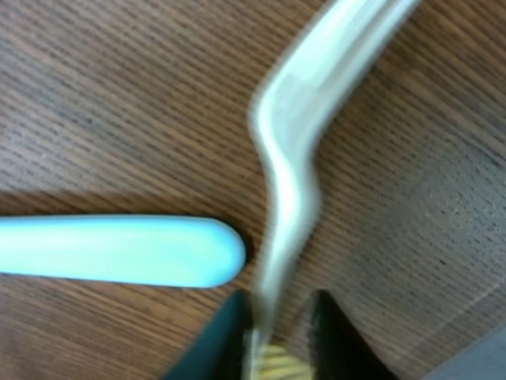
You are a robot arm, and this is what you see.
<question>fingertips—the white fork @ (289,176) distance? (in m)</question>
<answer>0.034</answer>
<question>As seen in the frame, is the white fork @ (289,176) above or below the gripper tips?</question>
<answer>above</answer>
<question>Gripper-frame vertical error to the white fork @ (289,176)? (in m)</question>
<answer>up by 0.031</answer>
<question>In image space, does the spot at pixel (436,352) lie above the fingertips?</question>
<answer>no</answer>
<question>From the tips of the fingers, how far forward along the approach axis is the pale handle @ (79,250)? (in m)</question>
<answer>0.006</answer>
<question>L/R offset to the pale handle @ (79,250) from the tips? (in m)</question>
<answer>left by 0.052</answer>
